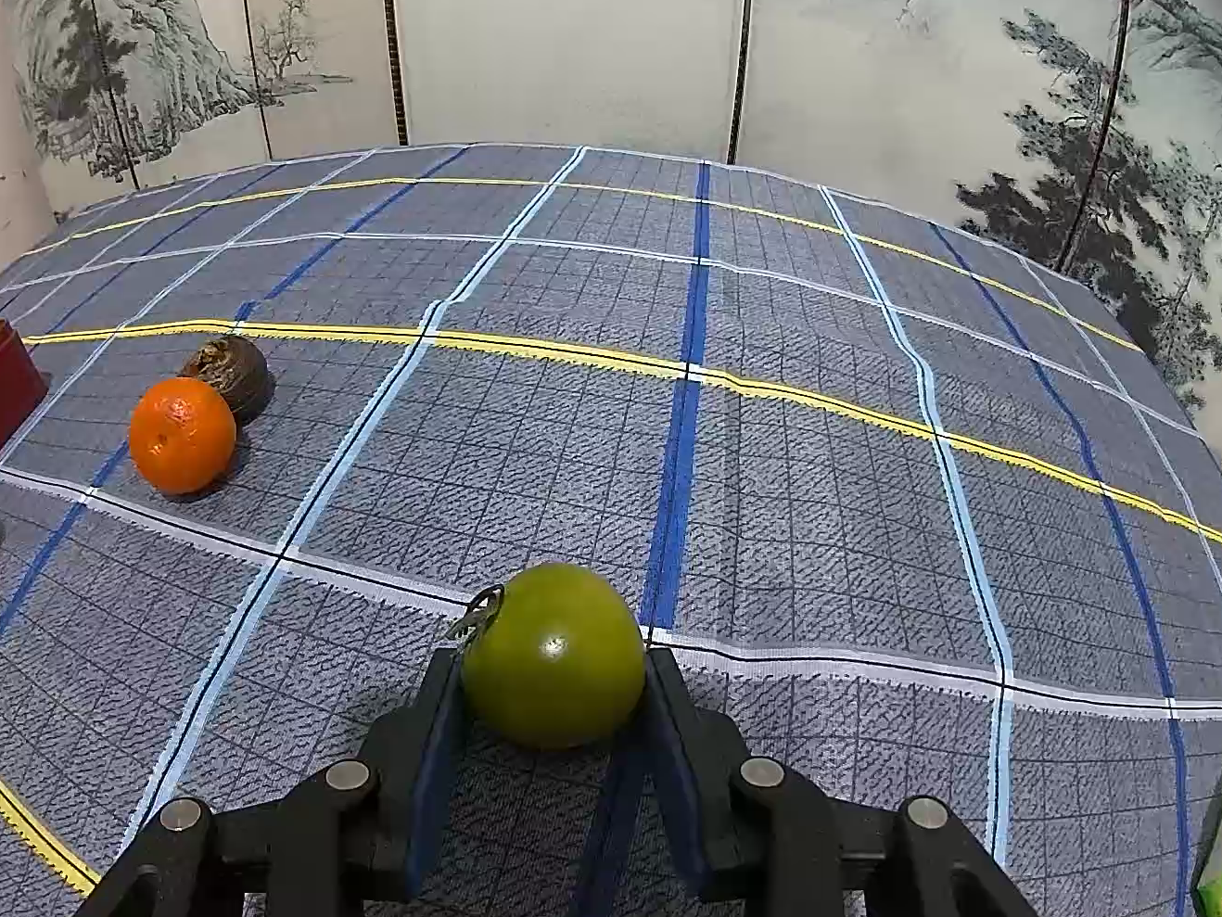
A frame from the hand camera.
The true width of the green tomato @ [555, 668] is 3.2 cm.
